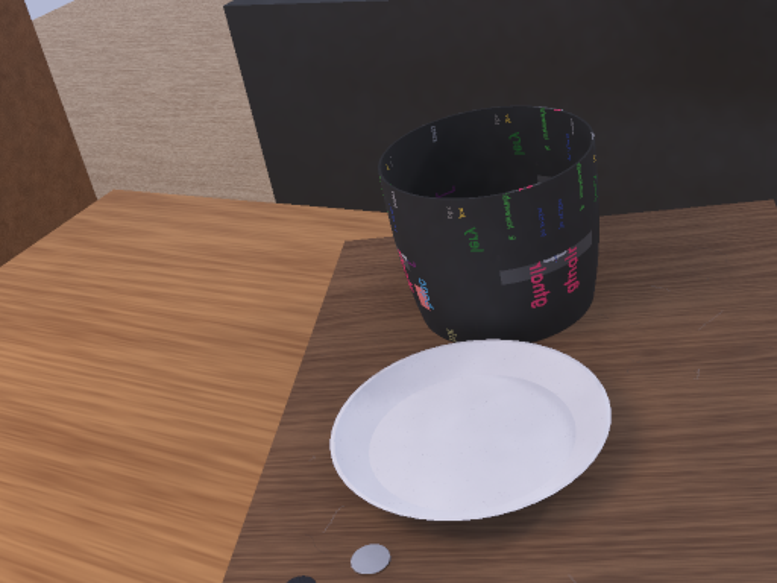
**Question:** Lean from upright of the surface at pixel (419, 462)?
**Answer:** approximately 90°

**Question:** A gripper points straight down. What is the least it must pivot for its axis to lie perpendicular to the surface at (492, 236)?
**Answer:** approximately 89°

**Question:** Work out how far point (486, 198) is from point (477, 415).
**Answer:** approximately 131 mm

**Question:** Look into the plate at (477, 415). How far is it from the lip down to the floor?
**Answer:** approximately 13 mm

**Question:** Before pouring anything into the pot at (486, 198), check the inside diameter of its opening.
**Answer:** approximately 140 mm

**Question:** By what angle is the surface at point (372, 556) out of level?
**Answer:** approximately 0°

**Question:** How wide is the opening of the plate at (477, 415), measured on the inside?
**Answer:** approximately 159 mm

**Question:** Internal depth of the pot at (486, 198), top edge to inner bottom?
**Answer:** approximately 110 mm

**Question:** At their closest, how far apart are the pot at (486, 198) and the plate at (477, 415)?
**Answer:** approximately 11 mm

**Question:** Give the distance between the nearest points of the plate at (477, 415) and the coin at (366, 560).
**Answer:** approximately 19 mm

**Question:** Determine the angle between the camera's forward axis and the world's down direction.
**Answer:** approximately 60°

